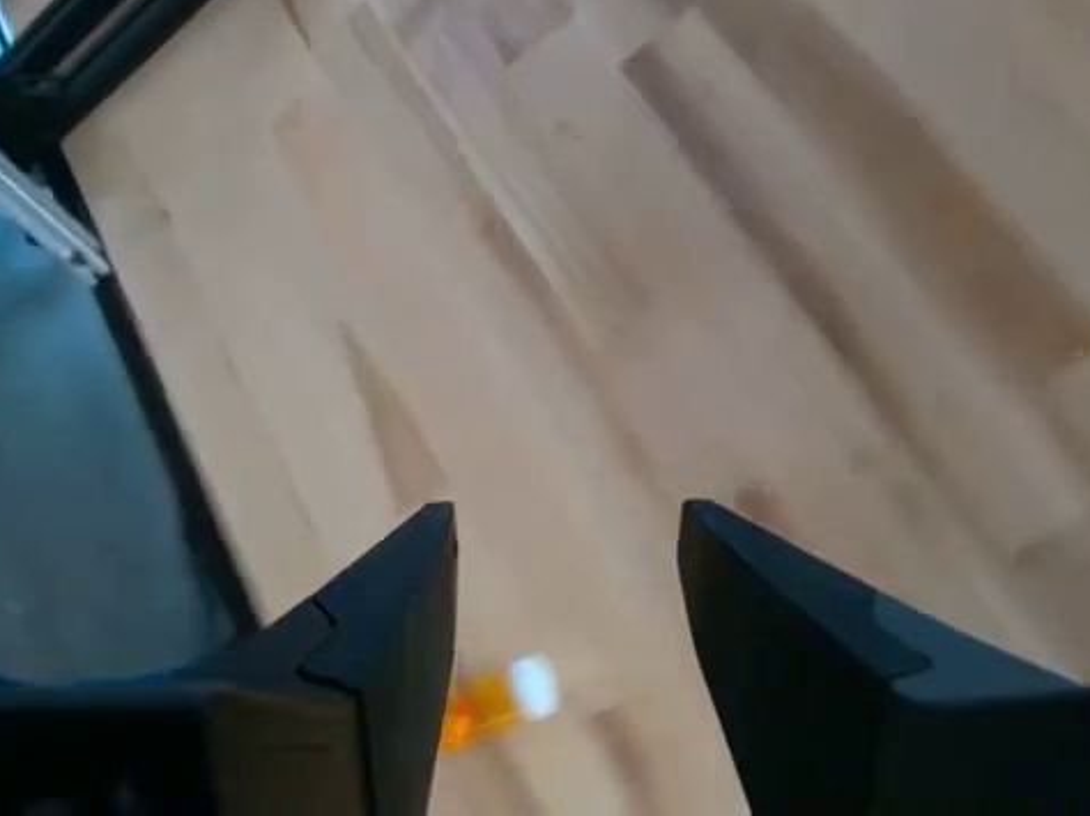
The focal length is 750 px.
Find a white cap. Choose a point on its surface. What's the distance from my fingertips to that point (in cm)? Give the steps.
Where the fingertips would meet: pixel (578, 530), depth ≈ 10.9 cm
White cap: pixel (532, 670), depth ≈ 35.0 cm
Ahead = object depth - fingertip depth = 35.0 - 10.9 = 24.1 cm
Right of the fingertips ≈ 0.2 cm
Down from the fingertips ≈ 10.7 cm
Total distance = √(ahead² + right² + down²) = √(24.1² + 0.2² + 10.7²) = 26.4 cm
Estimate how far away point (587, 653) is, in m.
0.342
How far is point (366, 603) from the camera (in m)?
0.073
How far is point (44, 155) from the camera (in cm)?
49.9
